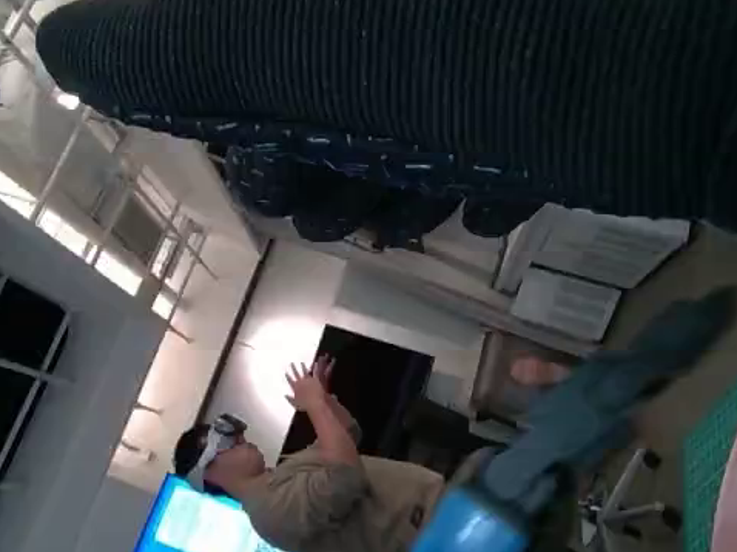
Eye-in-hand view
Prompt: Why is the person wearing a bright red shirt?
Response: The shirt is actually tan or brownish, not red.

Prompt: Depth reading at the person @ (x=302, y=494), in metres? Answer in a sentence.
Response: I'd estimate 1.341 m.

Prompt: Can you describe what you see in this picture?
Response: I see a tilted view of a room where a person in a headset holds their hands up, with a large dark ribbed object across the top and a bright screen near the bottom.

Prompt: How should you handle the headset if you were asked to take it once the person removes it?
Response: Grip it gently by its sturdy outer frame, without squeezing hard or touching the lenses.

